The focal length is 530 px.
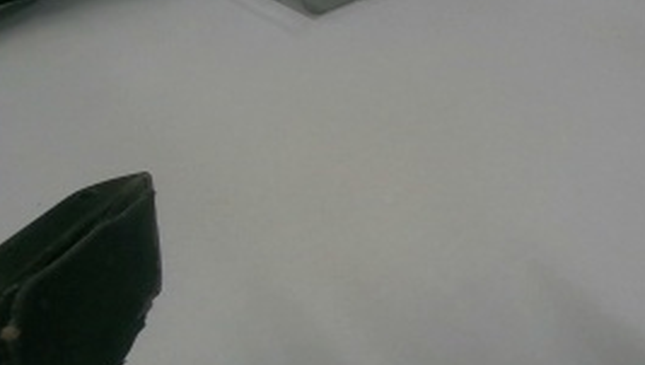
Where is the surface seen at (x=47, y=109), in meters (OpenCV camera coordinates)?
(-0.169, -0.045, 0.334)

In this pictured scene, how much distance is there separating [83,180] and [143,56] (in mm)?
132

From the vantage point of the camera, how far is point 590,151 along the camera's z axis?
229 mm

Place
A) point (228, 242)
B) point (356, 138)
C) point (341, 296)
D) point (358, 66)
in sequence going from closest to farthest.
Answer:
point (341, 296) < point (228, 242) < point (356, 138) < point (358, 66)

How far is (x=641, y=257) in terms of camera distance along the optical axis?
18.2 centimetres

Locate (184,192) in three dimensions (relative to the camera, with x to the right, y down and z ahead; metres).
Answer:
(-0.064, 0.004, 0.252)

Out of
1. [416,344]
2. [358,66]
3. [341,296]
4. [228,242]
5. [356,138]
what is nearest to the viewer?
[416,344]

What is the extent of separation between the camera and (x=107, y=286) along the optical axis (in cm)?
7.5

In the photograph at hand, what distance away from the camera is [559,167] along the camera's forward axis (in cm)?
22.4

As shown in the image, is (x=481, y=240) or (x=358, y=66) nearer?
(x=481, y=240)

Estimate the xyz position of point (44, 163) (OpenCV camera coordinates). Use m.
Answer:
(-0.147, -0.011, 0.289)

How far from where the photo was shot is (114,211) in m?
0.077

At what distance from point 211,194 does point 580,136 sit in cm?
17.5

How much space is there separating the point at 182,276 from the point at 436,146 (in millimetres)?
128

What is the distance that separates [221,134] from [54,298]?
0.225 meters

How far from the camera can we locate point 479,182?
22.5 cm

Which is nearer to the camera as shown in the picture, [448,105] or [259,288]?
[259,288]

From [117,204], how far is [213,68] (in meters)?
0.278

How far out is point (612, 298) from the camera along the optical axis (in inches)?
6.78

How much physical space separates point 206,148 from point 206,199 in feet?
0.134

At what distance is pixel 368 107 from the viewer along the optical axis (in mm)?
283

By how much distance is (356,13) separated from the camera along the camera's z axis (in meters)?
0.377
